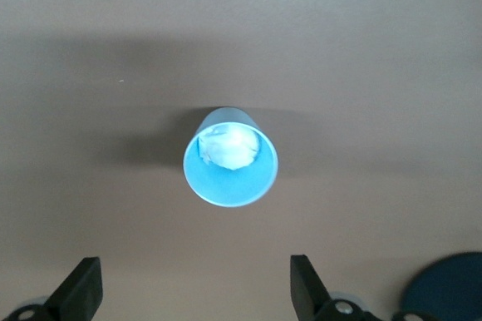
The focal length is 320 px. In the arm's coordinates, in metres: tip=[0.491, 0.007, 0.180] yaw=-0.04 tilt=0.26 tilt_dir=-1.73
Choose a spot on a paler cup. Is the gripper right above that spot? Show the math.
Paler cup: at (230, 156)
Spot straight below the gripper: (209, 147)
Error right in the picture ≈ 0.020 m
Error up in the picture ≈ -0.009 m
Picture right, in the arm's axes = (cos(yaw), sin(yaw)) = (cos(-0.04), sin(-0.04)) = (0.999, -0.040)
Picture up, in the arm's axes = (-sin(yaw), cos(yaw)) = (0.040, 0.999)
Move = error right * picture right + error up * picture up = 0.020 * (0.999, -0.040) + (-0.009) * (0.040, 0.999) = (0.020, -0.010) m
Target = tip + move = (0.491, 0.007) + (0.020, -0.010) = (0.511, -0.003) m
Length of the move = sqrt(0.020^2 + (-0.010)^2) = 0.022 m
Lined up (within 0.02 m)? 0.022 >= 0.02, so no
